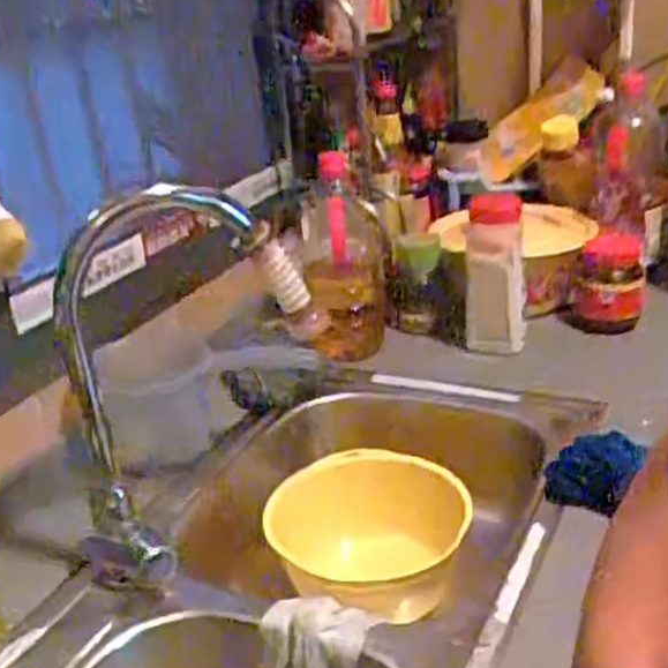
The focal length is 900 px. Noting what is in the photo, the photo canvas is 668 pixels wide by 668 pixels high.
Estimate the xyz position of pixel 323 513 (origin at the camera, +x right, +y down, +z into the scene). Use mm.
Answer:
(-12, 212, 1054)

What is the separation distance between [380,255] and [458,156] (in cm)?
30.5

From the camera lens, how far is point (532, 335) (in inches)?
43.26

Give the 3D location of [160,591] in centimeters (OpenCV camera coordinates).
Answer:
(-15.2, 22.6, 79.0)

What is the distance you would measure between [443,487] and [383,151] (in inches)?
17.06

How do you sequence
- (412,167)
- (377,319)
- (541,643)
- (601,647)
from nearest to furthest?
(601,647) < (541,643) < (377,319) < (412,167)

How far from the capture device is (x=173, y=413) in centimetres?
100.7

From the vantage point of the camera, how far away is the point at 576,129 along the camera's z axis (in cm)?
120.5

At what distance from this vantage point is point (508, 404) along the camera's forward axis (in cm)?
103.7

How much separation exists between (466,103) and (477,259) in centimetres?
21.7

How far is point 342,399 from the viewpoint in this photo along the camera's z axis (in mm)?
1046

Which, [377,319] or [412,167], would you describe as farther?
[412,167]

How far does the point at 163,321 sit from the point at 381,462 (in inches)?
11.50

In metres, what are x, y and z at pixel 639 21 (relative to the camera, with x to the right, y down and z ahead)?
(0.400, -0.408, 1.186)

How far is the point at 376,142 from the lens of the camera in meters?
1.133

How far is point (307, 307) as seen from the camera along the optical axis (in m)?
1.059

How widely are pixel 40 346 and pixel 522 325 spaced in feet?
1.881

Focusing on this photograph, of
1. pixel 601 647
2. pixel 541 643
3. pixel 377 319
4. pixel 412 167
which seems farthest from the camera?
pixel 412 167

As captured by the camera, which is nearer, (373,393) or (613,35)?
(373,393)

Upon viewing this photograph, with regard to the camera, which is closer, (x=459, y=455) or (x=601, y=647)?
(x=601, y=647)

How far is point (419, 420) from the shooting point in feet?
3.436

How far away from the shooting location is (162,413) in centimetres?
100.8

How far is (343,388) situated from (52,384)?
32.9 centimetres
